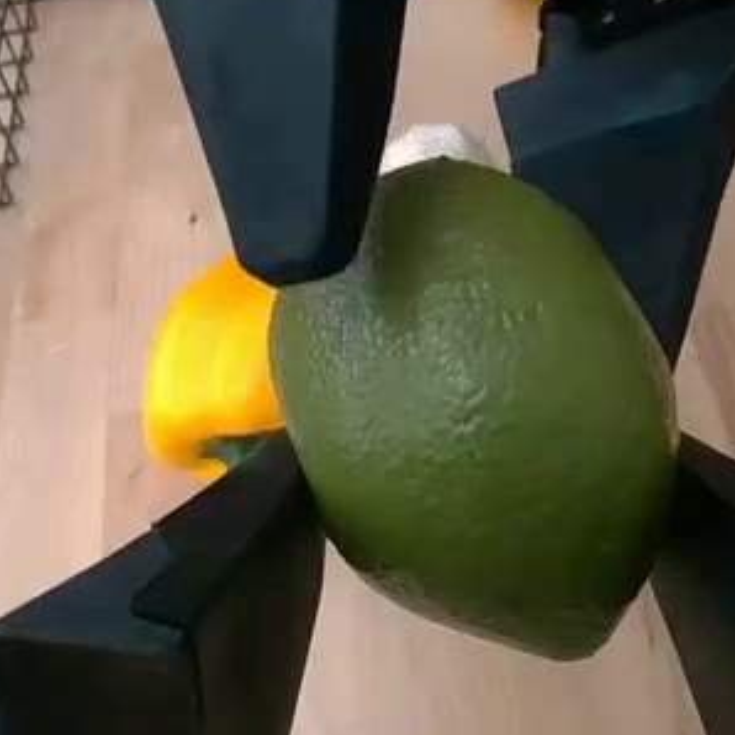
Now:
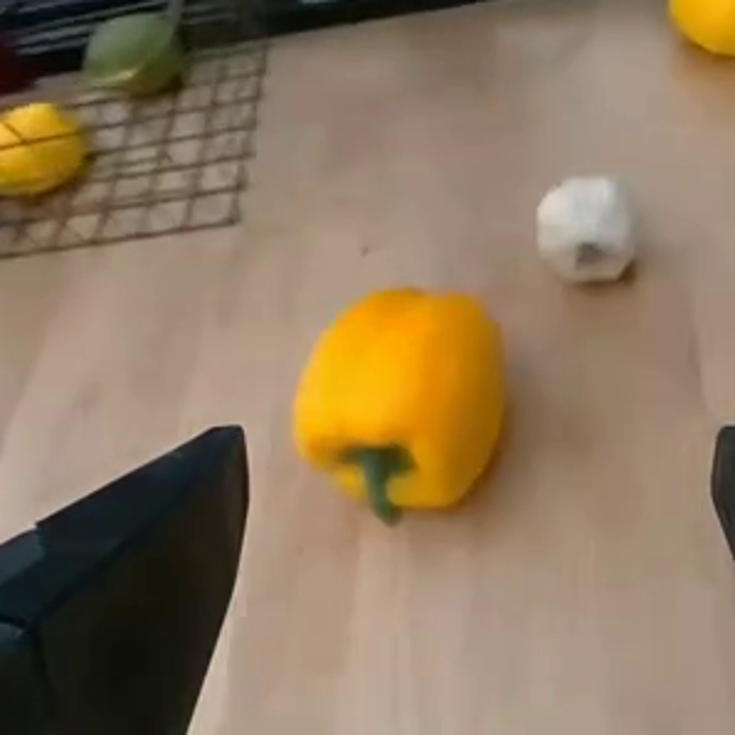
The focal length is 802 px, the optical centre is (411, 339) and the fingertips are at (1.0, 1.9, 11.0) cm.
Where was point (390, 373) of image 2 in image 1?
[250, 354]
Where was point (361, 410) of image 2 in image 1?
[225, 398]
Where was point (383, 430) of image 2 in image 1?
[252, 418]
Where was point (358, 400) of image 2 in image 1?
[221, 388]
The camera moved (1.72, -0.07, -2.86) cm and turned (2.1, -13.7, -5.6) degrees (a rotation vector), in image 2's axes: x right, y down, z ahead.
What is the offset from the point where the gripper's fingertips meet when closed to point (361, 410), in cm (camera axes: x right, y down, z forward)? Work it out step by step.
Match in image 1: (225, 398)
Lens distortion: small
With the camera's turn undone = (225, 398) rotated by (-2.1, 13.7, 5.6) degrees = (413, 417)
Parallax in x = 413 − 361 = 52 px
Pixels from centre = 413 − 411 = 2 px
Depth = (focal length × move right − pixels from centre × move ahead) ÷ parallax = (802 × 1.72 − 2 × (-2.86)) ÷ 52 = (1379.44 − (-5.72)) ÷ 52 = 1385.16 ÷ 52 = 26.6 cm
Right of the camera = (x − centre x) × depth ÷ focal length = (361 − 411) × 26.6 ÷ 802 = -1.7 cm
Down from the camera = (y − centre y) × depth ÷ focal length = (410 − 339) × 26.6 ÷ 802 = 2.4 cm
Offset = (right, down, depth) − fingertips = (-1.7, 2.4, 26.6) − (1.0, 1.9, 11.0) = (-2.7, 0.5, 15.6) cm
If I closed now, would that point be between the fingertips? no
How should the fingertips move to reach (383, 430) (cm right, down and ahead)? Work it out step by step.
Match in image 1: (252, 418)
Lens distortion: small
With the camera's turn undone = (252, 418) rotated by (-2.1, 13.7, 5.6) degrees = (437, 440)
Parallax in x = 437 − 383 = 54 px
Pixels from centre = 437 − 411 = 26 px
Depth = (focal length × move right − pixels from centre × move ahead) ÷ parallax = (802 × 1.72 − 26 × (-2.86)) ÷ 54 = (1379.44 − (-74.36)) ÷ 54 = 1453.8 ÷ 54 = 26.9 cm
Right of the camera = (x − centre x) × depth ÷ focal length = (383 − 411) × 26.9 ÷ 802 = -0.9 cm
Down from the camera = (y − centre y) × depth ÷ focal length = (430 − 339) × 26.9 ÷ 802 = 3.1 cm
Offset = (right, down, depth) − fingertips = (-0.9, 3.1, 26.9) − (1.0, 1.9, 11.0) = (-1.9, 1.2, 15.9) cm
If I closed now, would that point be between the fingertips? no
